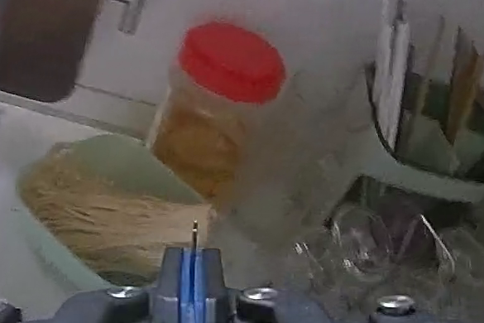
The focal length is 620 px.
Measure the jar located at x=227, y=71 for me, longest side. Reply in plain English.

Roughly 5.6 inches.

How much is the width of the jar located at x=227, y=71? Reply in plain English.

3.2 inches

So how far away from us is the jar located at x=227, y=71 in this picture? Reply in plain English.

I'd say 19.5 inches.

